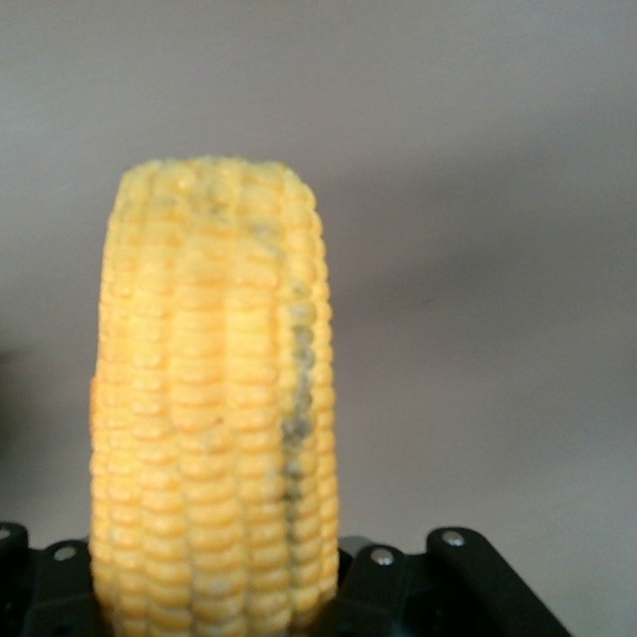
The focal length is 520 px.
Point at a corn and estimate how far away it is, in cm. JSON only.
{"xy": [214, 536], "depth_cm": 8.5}
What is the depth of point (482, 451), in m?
0.454
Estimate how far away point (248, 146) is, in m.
0.354
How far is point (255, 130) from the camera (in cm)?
35.1
